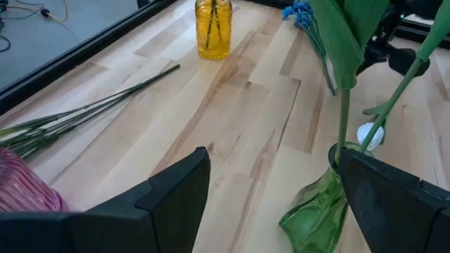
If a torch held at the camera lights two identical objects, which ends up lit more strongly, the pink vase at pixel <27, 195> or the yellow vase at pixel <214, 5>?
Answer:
the pink vase
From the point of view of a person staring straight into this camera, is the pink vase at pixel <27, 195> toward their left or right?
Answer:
right
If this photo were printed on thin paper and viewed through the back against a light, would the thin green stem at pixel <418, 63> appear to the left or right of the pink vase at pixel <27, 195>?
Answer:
left
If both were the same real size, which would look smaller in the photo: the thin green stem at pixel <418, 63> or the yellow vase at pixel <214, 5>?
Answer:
the yellow vase
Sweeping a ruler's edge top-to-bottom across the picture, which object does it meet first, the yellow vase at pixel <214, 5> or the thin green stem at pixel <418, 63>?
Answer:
the yellow vase
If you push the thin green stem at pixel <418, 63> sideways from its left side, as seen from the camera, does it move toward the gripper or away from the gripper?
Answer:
away from the gripper
